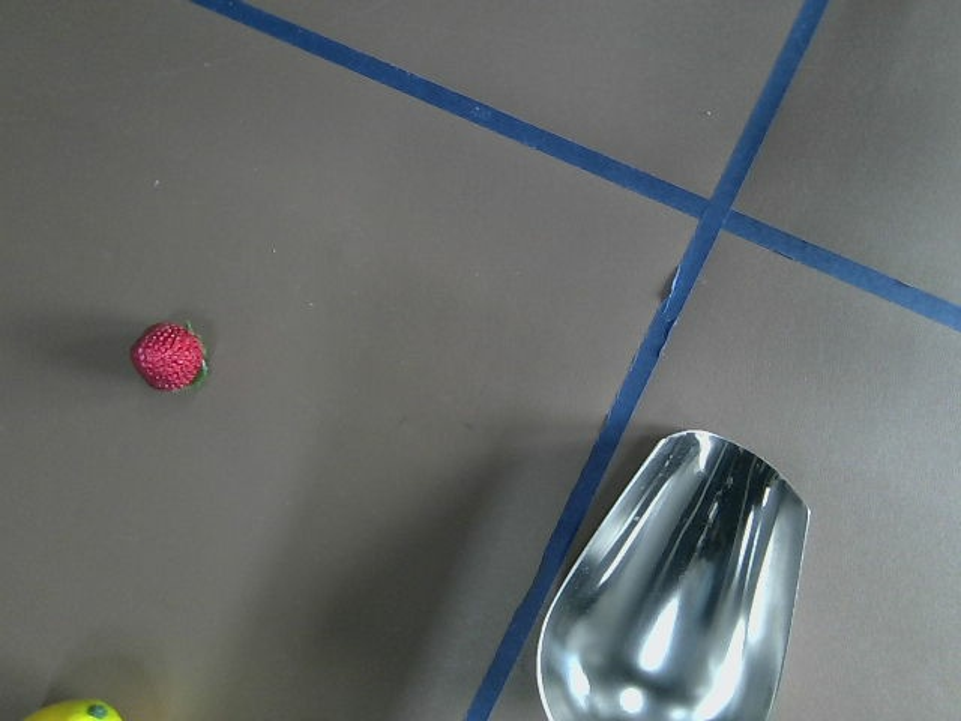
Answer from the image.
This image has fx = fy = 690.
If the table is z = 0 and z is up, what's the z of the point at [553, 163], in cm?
~0.0 centimetres

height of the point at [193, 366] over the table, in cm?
~1.6 centimetres

